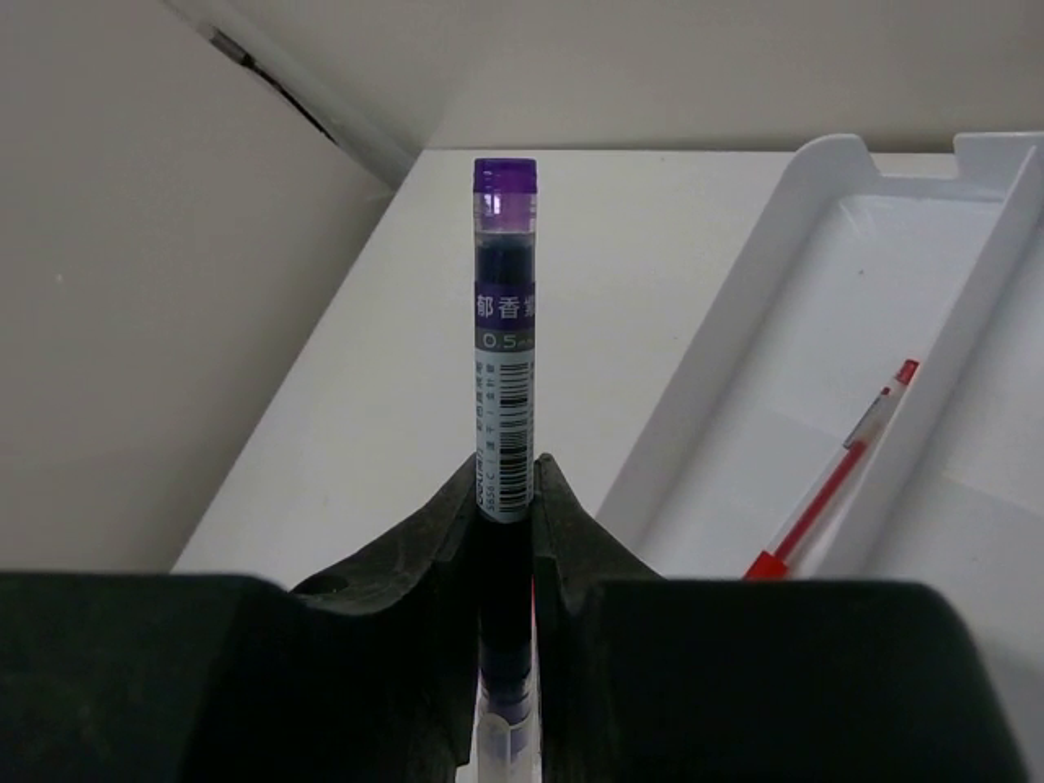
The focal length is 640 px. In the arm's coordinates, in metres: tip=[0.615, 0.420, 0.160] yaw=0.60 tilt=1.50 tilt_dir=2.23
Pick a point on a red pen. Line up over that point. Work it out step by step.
Red pen: at (774, 563)
Going straight down, the gripper lands at: (729, 600)
Offset right in the picture ≈ 0.020 m
Offset up in the picture ≈ 0.007 m
Picture right, in the arm's axes = (cos(yaw), sin(yaw)) = (cos(0.60), sin(0.60)) = (0.825, 0.565)
Picture up, in the arm's axes = (-sin(yaw), cos(yaw)) = (-0.565, 0.825)
Move = offset right × picture right + offset up × picture up = 0.020 × (0.825, 0.565) + 0.007 × (-0.565, 0.825) = (0.013, 0.017) m
Goal = tip + move = (0.615, 0.420) + (0.013, 0.017) = (0.628, 0.437) m
Length of the move = √(0.013² + 0.017²) = 0.021 m
Lined up already (within 0.02 m)? 0.021 ≥ 0.02, so no
